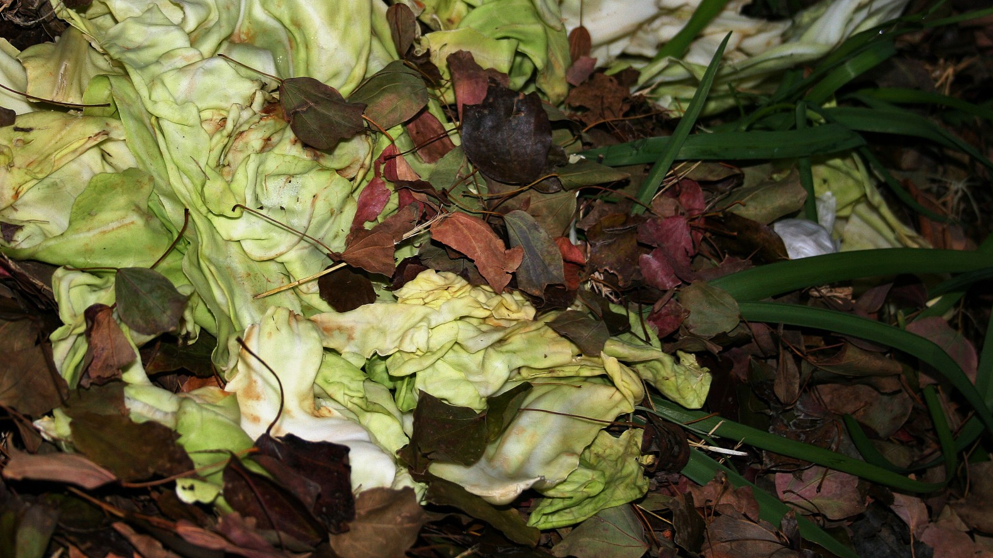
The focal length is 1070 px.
<question>Need to know how long the dry brown leaf at (x=58, y=469) is before moving on. Reply in plain English.</question>
<answer>55 mm or so.</answer>
<question>I need to know which of the green grass blade at (x=786, y=447) and the dry brown leaf at (x=58, y=469) is farther from the camera. Reply in plain English.</question>
<answer>That's the green grass blade.</answer>
